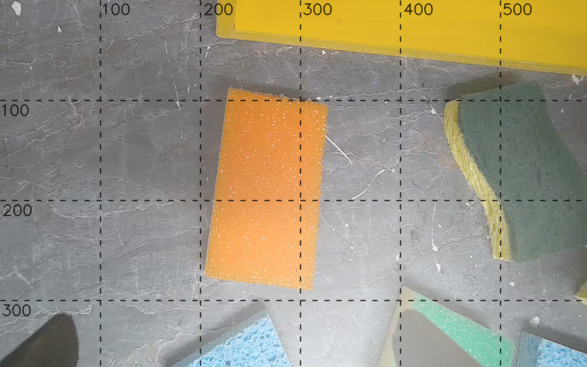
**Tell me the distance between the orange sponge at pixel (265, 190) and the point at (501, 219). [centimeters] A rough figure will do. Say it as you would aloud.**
seventeen centimetres

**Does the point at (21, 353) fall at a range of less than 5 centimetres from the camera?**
no

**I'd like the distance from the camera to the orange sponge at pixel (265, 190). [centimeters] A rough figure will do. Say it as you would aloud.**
twenty-two centimetres

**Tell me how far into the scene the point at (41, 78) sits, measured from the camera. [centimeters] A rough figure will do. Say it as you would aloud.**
twenty centimetres

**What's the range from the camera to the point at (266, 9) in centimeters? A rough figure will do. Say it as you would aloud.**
twenty-three centimetres

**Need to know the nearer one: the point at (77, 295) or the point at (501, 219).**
the point at (77, 295)

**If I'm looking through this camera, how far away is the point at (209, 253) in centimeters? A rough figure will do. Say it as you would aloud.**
twenty-one centimetres

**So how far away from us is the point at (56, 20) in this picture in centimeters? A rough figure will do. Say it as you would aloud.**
twenty-one centimetres

